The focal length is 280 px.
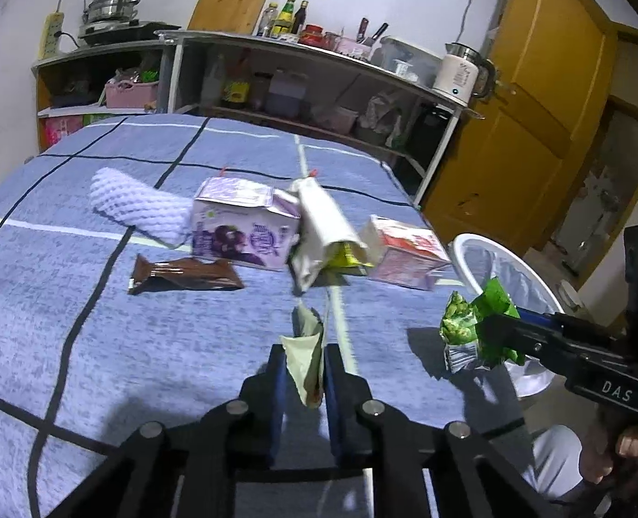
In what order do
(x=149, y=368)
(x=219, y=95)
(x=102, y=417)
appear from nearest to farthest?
(x=102, y=417) < (x=149, y=368) < (x=219, y=95)

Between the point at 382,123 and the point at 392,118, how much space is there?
56 mm

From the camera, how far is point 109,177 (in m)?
0.18

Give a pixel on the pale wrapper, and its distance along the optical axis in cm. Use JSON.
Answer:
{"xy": [308, 359], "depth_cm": 11.3}

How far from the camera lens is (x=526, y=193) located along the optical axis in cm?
116.9

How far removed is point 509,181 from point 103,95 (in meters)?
1.81

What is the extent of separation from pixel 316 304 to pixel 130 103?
1045 mm

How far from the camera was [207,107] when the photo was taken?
1055 mm

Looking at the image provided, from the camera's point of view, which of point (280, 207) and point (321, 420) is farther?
point (280, 207)

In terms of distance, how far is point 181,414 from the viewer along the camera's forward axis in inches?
4.33

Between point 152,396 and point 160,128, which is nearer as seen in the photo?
point 152,396

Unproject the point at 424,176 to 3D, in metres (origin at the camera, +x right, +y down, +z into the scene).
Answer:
(0.423, -0.333, 1.048)

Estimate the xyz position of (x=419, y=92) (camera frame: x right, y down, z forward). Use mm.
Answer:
(388, -638, 897)

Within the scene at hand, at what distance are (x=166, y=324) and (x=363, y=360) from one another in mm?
124

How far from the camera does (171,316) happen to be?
15.2 cm

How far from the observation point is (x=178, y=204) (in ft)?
0.62

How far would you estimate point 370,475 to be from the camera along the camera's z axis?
11.1cm

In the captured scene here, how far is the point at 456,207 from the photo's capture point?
1241mm
